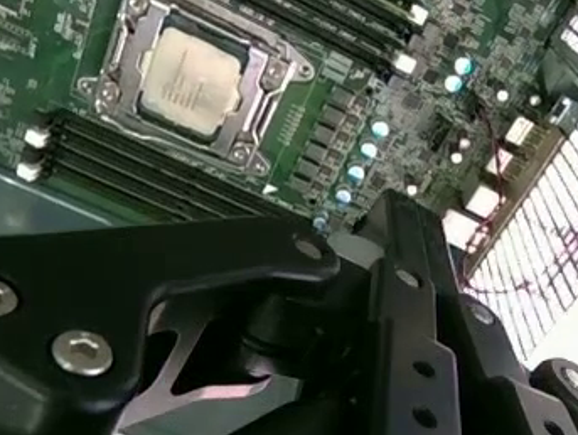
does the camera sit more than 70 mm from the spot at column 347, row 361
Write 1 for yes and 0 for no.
1
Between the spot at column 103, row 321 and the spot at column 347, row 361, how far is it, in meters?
0.039 m
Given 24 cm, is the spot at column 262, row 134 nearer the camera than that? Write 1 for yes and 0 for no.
0
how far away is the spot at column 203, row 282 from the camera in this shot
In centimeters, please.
9.7 cm
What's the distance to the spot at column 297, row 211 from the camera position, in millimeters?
366 mm
